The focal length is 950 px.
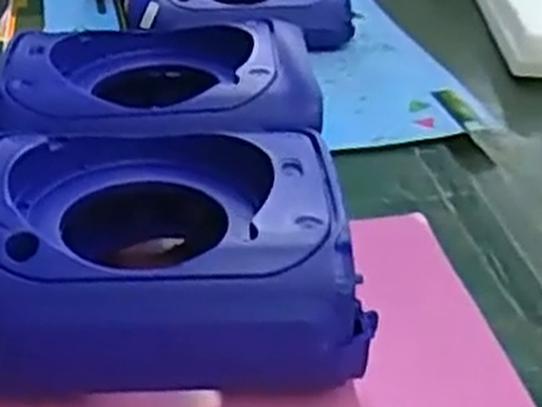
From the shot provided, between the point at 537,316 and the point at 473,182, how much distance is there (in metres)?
0.191

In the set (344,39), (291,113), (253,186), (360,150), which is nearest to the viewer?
(253,186)

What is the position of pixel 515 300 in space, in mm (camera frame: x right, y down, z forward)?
(160, 64, 634)

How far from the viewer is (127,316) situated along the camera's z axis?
46.9cm

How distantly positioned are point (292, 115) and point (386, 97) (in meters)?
0.299

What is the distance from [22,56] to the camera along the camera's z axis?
679 millimetres

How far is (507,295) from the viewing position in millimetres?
644

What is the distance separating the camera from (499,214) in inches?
28.92

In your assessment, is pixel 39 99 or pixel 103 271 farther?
pixel 39 99

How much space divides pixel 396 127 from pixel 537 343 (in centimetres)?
28.0

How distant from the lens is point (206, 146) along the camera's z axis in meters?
0.582

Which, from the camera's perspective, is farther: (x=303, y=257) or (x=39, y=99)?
(x=39, y=99)

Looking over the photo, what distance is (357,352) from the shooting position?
50.3 cm

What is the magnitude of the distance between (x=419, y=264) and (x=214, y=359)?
0.191 m

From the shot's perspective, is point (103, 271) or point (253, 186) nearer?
point (103, 271)

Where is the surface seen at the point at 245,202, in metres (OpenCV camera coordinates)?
(-0.015, 0.000, 0.554)

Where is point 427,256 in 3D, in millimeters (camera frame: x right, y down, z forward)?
(103, 35, 635)

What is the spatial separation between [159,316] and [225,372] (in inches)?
2.07

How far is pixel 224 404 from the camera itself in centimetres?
50.9

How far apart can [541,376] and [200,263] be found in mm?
227

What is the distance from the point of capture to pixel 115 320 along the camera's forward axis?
47.0cm

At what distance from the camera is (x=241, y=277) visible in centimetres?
47.0

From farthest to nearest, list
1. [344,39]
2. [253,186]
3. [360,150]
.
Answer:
[344,39]
[360,150]
[253,186]
